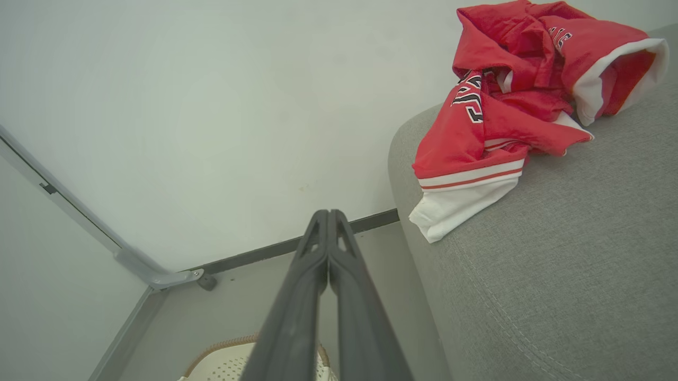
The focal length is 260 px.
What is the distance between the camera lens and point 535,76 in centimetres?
26.9

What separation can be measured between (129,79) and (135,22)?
12.0cm

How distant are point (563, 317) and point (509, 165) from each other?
0.13 metres

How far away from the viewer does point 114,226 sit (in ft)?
2.65

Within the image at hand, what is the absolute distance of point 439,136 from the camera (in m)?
0.28

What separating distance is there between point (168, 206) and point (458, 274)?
31.60 inches

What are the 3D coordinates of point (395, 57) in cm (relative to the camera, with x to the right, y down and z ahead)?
(11.6, -31.1, 53.2)

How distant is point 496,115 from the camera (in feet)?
0.86

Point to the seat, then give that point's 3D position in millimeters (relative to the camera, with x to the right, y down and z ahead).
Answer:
(555, 275), at (170, 52, 200)

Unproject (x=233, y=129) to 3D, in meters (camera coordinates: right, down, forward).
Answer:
(-0.253, -0.193, 0.624)

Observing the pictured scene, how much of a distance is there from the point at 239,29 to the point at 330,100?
219 millimetres

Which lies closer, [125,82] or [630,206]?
[630,206]

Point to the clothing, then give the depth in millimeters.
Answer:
[498,121], 260 millimeters

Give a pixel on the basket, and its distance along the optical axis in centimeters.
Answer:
(222, 362), 51.8 centimeters

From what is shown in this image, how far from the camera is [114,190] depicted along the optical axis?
28.64 inches

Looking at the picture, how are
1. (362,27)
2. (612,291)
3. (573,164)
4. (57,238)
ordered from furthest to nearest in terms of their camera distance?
1. (57,238)
2. (362,27)
3. (573,164)
4. (612,291)

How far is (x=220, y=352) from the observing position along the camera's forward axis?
511 mm

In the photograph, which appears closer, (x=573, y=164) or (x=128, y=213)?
(x=573, y=164)

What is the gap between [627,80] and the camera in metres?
0.23

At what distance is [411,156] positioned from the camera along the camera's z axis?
440 millimetres
